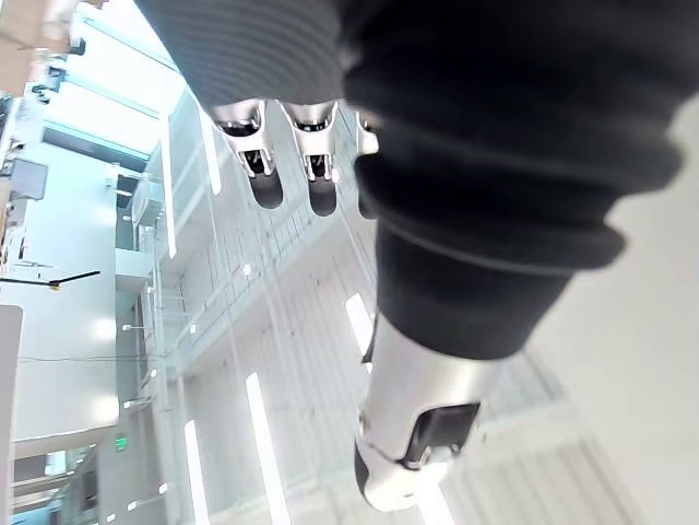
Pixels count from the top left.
(1) Estimate depth: pixel (247,105). Measure in centimetres.
Solution: 9.0 cm
(2) If you measured straight from pixel (247,105) to pixel (412,322) with a ruler, what would you get in centimetres?
Solution: 7.2 cm
(3) Length of the straight line joining pixel (391,339) and pixel (512,199) in centimetres?
Solution: 3.5 cm
(4) Is pixel (391,339) nearer to the camera than pixel (512,199), or the other way round?
Solution: pixel (512,199)
(5) depth from camera for pixel (399,42)
Measure in centimetres.
Solution: 4.4 cm
(6) What depth does the camera see pixel (419,354) at in centimetres?
Solution: 6.6 cm
